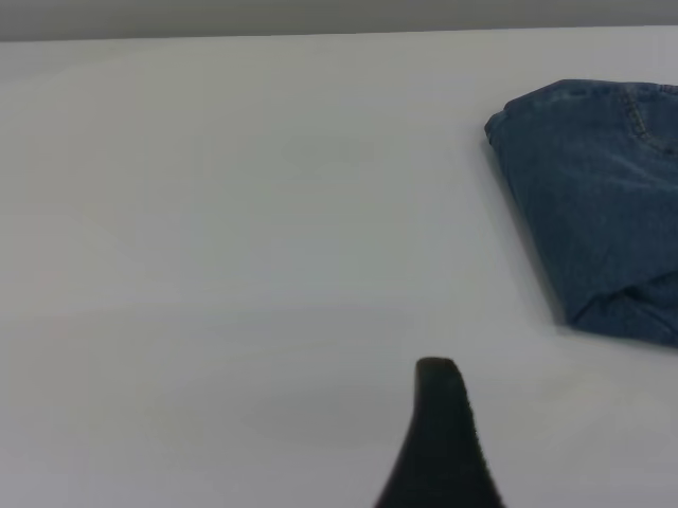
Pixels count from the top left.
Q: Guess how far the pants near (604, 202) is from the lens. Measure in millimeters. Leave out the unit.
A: 530
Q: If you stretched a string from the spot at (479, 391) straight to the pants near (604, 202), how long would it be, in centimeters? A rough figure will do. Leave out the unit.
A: 19
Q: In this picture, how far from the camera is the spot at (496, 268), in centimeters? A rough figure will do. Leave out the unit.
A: 52
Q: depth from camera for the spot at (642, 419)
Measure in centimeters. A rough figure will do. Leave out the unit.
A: 45
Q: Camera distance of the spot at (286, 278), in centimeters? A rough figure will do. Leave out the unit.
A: 51
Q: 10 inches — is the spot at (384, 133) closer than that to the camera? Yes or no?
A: no
